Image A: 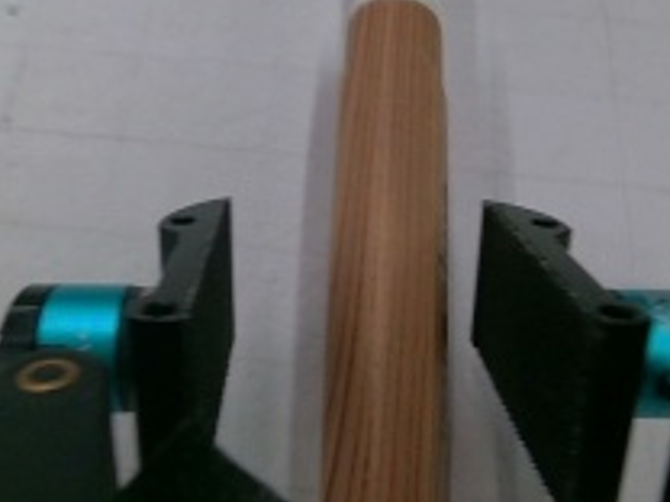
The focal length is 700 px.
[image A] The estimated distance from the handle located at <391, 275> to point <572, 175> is 0.05 m.
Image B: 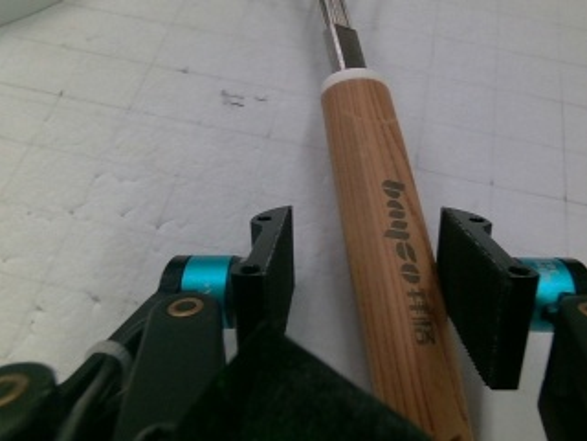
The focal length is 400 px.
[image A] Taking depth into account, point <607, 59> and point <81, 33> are 0.11 m apart.
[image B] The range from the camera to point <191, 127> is 0.13 m.
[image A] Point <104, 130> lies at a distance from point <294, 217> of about 0.04 m.
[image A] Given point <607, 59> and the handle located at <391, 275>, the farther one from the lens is point <607, 59>.
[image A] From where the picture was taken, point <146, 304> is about 0.07 m away.
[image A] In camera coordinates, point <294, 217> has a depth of 0.13 m.
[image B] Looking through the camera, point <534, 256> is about 0.11 m away.
